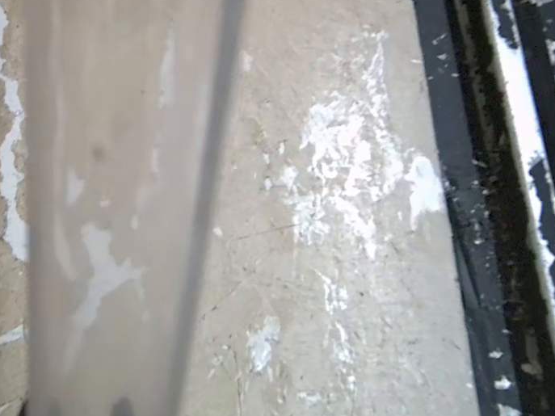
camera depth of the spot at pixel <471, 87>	0.261 m
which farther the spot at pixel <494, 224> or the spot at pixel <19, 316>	the spot at pixel <494, 224>
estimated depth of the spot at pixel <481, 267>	0.248 m
